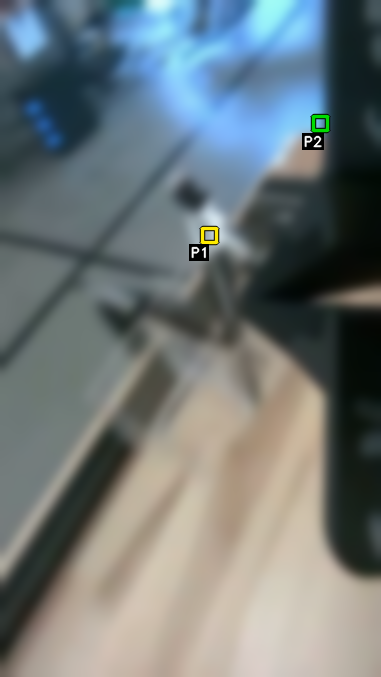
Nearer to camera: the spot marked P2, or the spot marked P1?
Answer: The spot marked P1.
